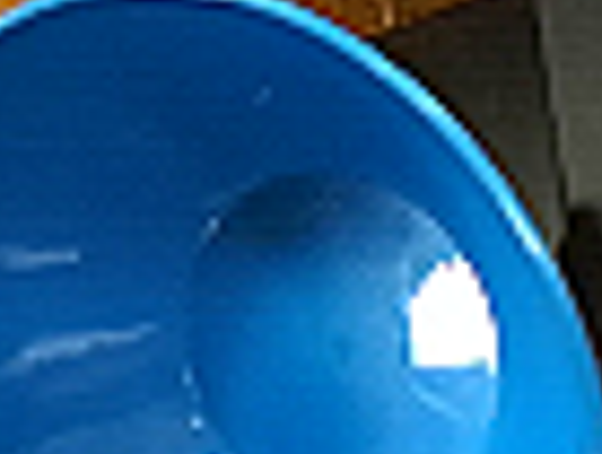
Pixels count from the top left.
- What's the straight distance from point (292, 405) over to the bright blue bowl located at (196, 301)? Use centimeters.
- 3.6 centimeters
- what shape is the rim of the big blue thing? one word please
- round
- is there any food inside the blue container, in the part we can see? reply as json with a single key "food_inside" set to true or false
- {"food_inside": false}
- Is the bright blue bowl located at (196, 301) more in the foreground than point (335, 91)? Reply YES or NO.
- NO
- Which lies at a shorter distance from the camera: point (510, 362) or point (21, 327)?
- point (510, 362)
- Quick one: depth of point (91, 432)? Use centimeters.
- 20.5 centimeters
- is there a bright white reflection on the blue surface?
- yes, there is
